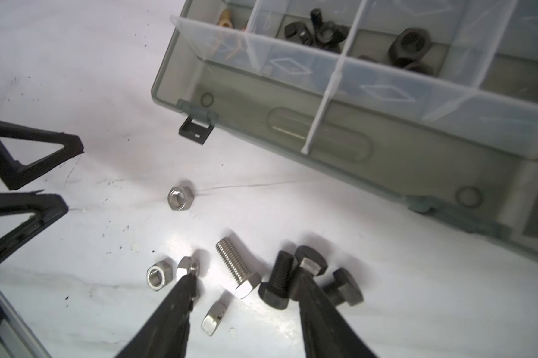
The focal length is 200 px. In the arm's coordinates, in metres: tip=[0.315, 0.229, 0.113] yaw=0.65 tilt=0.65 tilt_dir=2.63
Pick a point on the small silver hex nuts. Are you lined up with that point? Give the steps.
Small silver hex nuts: at (180, 197)
Where the gripper would land if it went straight down: (273, 242)
Offset right in the picture ≈ -0.100 m
Offset up in the picture ≈ 0.040 m
Picture right, in the arm's axes = (cos(yaw), sin(yaw)) = (cos(0.65), sin(0.65)) = (0.796, 0.605)
Picture up, in the arm's axes = (-sin(yaw), cos(yaw)) = (-0.605, 0.796)
Move = offset right * picture right + offset up * picture up = -0.100 * (0.796, 0.605) + 0.040 * (-0.605, 0.796) = (-0.104, -0.029) m
Goal = tip + move = (0.315, 0.229) + (-0.104, -0.029) = (0.211, 0.200) m
Length of the move = sqrt((-0.104)^2 + (-0.029)^2) = 0.108 m
Lined up (within 0.02 m)? 0.108 >= 0.02, so no
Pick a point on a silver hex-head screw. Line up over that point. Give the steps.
Silver hex-head screw: at (239, 271)
Where the gripper would land if it went straight down: (273, 242)
Offset right in the picture ≈ -0.028 m
Offset up in the picture ≈ -0.022 m
Picture right, in the arm's axes = (cos(yaw), sin(yaw)) = (cos(0.65), sin(0.65)) = (0.796, 0.605)
Picture up, in the arm's axes = (-sin(yaw), cos(yaw)) = (-0.605, 0.796)
Move = offset right * picture right + offset up * picture up = -0.028 * (0.796, 0.605) + (-0.022) * (-0.605, 0.796) = (-0.009, -0.034) m
Goal = tip + move = (0.315, 0.229) + (-0.009, -0.034) = (0.306, 0.195) m
Length of the move = sqrt((-0.009)^2 + (-0.034)^2) = 0.035 m
Lined up to begin with (within 0.02 m)? 0.035 >= 0.02, so no
